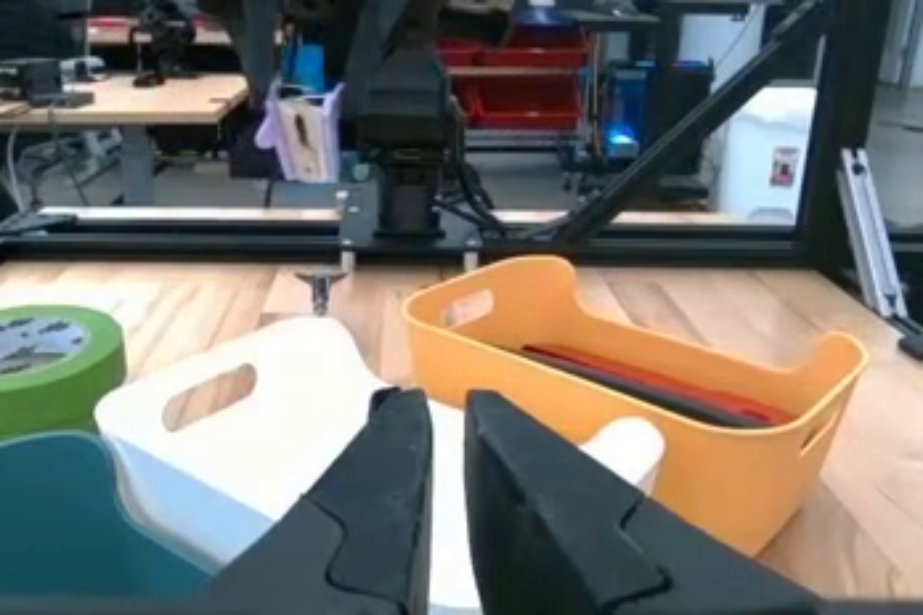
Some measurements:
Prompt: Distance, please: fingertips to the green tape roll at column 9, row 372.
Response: around 39.8 cm

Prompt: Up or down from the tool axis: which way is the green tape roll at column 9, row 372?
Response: down

